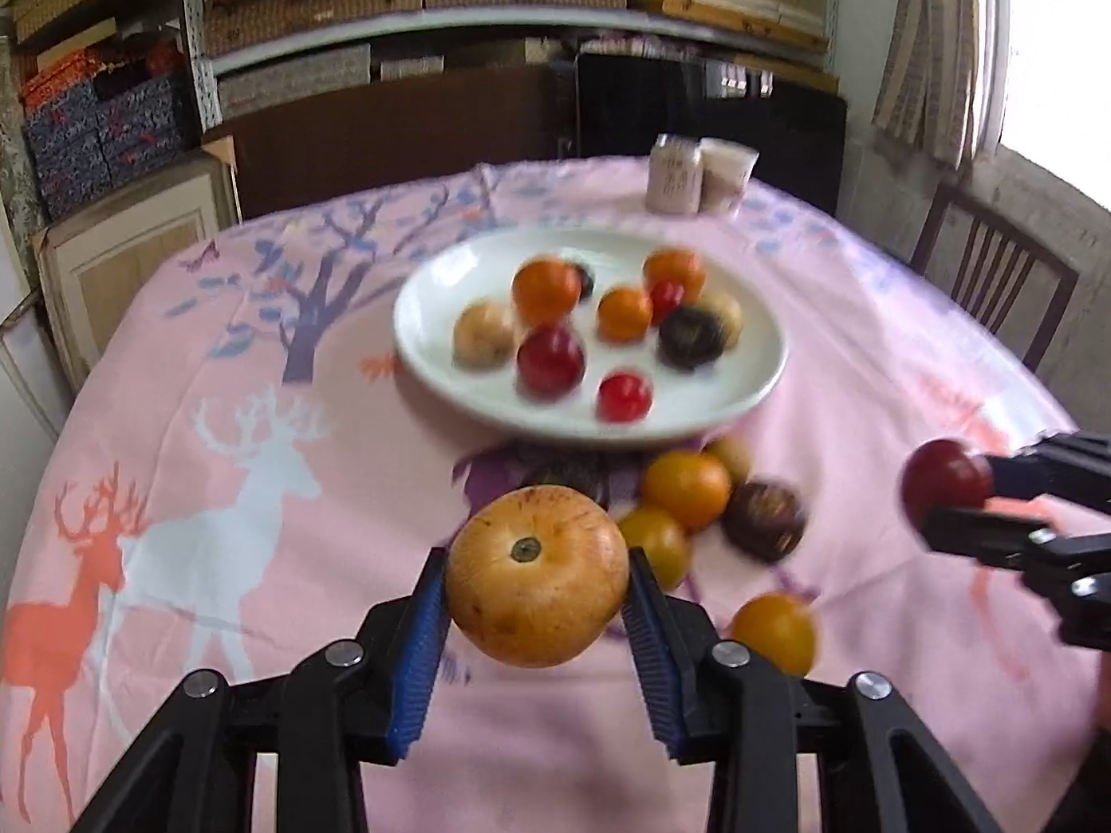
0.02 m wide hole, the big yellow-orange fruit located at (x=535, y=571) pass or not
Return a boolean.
false

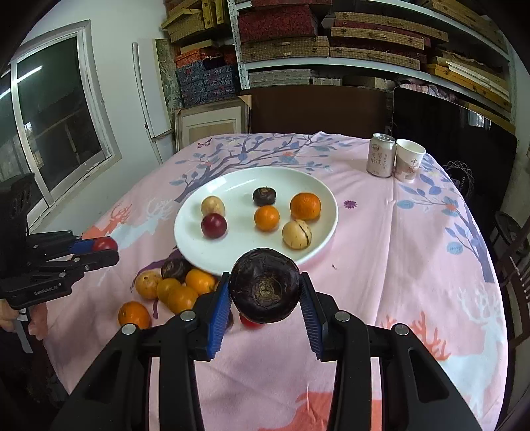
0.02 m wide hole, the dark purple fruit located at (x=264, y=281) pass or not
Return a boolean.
false

